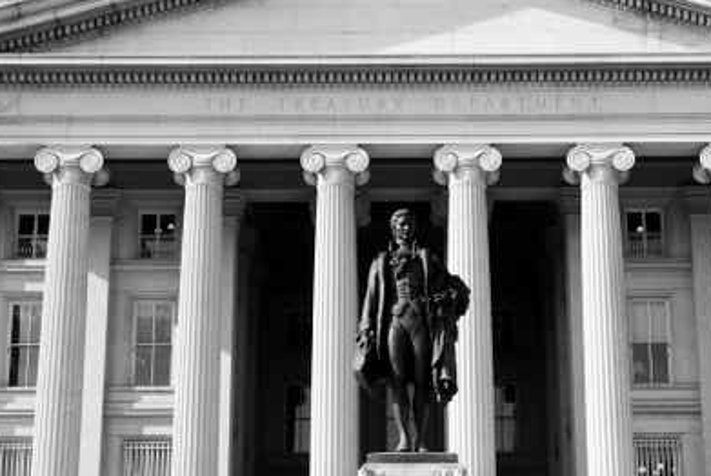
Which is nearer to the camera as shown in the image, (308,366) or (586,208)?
(586,208)

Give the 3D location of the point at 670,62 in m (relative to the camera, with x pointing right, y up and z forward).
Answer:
(7.82, 4.36, 38.82)

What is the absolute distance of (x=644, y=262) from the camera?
43.2m

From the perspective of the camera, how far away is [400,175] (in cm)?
4294

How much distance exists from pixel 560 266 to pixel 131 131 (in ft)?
42.3

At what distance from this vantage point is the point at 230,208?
140ft

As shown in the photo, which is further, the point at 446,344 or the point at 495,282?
the point at 495,282

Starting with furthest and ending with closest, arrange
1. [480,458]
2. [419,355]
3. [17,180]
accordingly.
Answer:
[17,180] > [480,458] > [419,355]

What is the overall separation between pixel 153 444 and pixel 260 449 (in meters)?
6.99

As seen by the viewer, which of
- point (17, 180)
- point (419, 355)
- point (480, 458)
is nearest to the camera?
point (419, 355)

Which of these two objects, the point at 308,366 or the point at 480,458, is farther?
the point at 308,366

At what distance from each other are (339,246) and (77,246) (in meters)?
6.44

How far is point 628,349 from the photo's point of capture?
127 ft

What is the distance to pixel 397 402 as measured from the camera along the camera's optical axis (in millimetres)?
19947

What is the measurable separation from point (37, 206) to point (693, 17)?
725 inches

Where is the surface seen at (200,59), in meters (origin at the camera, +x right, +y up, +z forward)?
(-3.82, 4.43, 38.98)

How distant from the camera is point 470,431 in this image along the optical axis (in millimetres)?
36274

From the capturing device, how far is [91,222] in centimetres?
4316

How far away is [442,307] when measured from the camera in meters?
20.0

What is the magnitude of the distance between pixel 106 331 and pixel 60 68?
736cm

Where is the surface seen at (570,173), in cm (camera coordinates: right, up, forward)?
(540, 162, 3929)

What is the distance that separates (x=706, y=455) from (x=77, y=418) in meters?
16.5

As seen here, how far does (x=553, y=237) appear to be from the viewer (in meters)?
45.5
